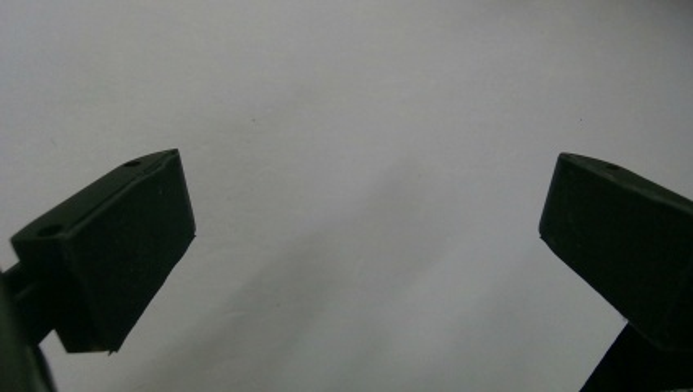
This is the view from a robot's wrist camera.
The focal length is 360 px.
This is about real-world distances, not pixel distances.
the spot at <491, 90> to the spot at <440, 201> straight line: 8.2 centimeters
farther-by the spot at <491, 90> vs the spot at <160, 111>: 3.4 centimeters
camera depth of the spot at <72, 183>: 14.5 centimeters
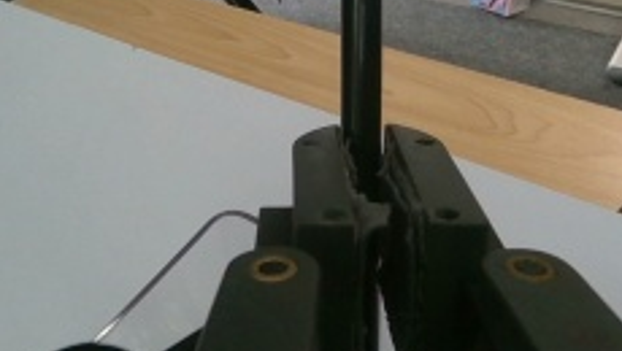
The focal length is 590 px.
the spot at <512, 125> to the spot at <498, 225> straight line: 10.0 centimeters
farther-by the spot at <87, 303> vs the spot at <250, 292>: 19.9 centimeters
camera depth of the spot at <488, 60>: 147.1 centimeters
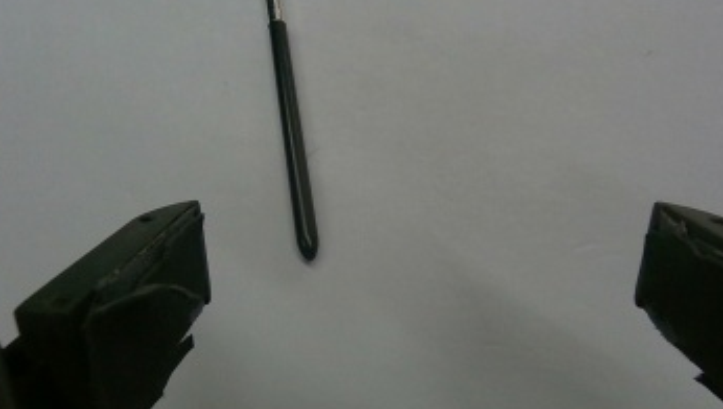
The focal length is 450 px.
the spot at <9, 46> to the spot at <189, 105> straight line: 10.1 centimeters
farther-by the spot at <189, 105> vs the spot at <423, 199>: 2.8 centimeters
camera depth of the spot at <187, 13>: 20.6 centimeters
